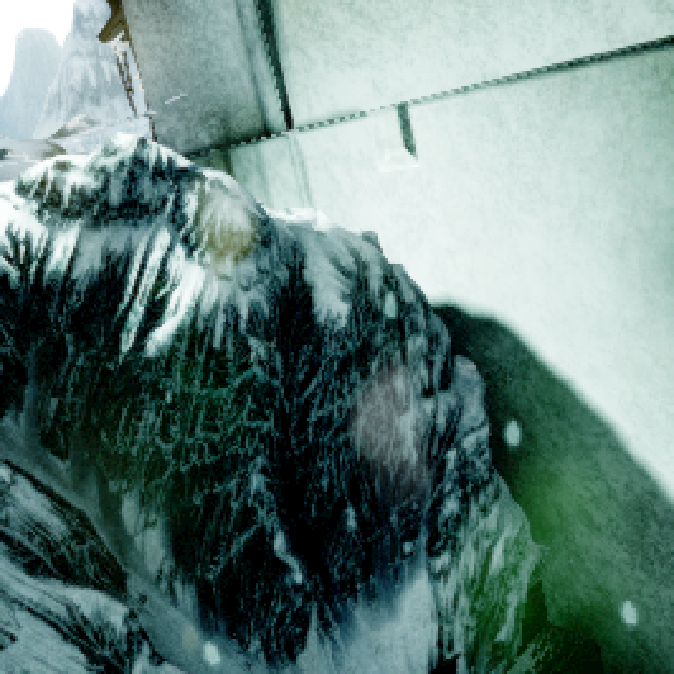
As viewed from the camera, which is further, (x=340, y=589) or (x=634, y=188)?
(x=340, y=589)

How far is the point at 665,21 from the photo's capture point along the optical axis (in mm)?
1611

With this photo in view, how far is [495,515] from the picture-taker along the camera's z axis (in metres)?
2.19

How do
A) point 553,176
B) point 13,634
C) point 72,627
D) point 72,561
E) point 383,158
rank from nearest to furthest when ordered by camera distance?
point 13,634, point 72,627, point 72,561, point 553,176, point 383,158

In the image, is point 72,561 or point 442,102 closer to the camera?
point 72,561

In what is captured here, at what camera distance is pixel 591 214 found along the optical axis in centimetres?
186

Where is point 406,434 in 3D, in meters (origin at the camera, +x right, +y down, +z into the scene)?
(0.17, 0.24, 2.05)

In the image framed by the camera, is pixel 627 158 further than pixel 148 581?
Yes

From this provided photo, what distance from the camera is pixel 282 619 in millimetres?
1777

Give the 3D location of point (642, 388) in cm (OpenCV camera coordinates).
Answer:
(70, 12, 191)

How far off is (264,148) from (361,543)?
1.28 m

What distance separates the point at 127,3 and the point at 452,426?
279cm

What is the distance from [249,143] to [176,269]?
1133mm

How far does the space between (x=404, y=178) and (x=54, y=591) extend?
4.54 feet

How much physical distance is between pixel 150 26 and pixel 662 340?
2.68 m

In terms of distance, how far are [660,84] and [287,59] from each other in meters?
1.11

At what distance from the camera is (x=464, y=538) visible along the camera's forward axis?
2137 mm

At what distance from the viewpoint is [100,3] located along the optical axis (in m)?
29.4

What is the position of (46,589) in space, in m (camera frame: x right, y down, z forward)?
(-0.47, 0.41, 1.30)

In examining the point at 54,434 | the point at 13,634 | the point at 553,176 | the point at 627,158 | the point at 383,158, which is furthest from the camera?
the point at 383,158

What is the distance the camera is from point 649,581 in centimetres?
208

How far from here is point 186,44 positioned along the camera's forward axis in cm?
314

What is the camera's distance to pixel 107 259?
1.57m
